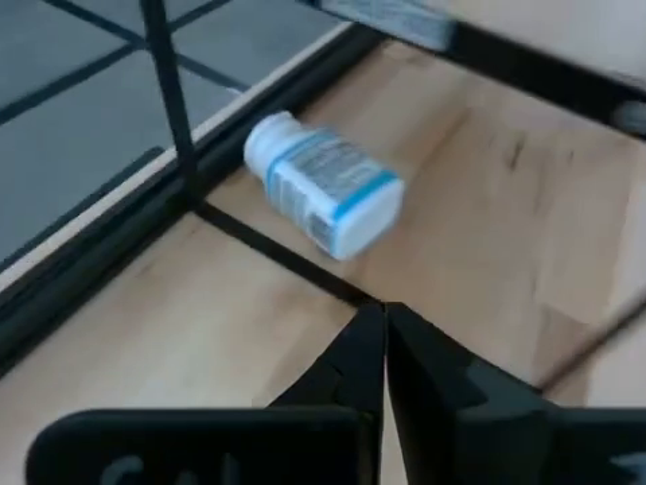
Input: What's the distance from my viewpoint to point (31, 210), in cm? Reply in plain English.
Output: The camera is separated from point (31, 210) by 128.1cm.
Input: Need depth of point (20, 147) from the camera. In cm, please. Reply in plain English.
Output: Relative to the camera, point (20, 147) sits at a depth of 143.7cm.
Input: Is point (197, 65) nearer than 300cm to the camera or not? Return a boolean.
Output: True
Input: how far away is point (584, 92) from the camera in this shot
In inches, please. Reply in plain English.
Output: Point (584, 92) sits 4.0in from the camera.
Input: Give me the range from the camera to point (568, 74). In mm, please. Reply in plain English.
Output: Measured from the camera, point (568, 74) is 102mm away.
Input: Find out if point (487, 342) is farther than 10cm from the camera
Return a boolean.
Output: True
